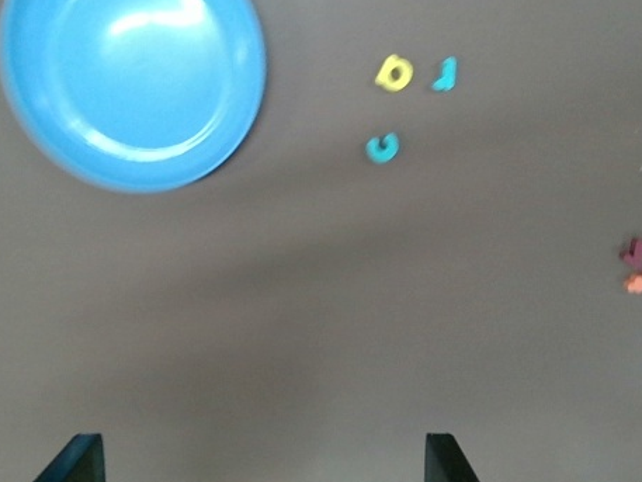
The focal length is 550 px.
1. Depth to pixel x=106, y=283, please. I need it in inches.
Looks like 19.2 inches.
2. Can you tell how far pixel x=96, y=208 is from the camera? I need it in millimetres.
Roughly 465 millimetres.
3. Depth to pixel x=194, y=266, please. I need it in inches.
I'd say 19.3 inches.
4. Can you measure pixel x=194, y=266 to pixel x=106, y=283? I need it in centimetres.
Straight line: 8.2 centimetres.
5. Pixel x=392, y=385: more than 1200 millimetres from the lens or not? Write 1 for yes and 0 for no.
0
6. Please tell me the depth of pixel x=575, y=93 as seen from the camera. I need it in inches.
Maybe 18.7 inches.
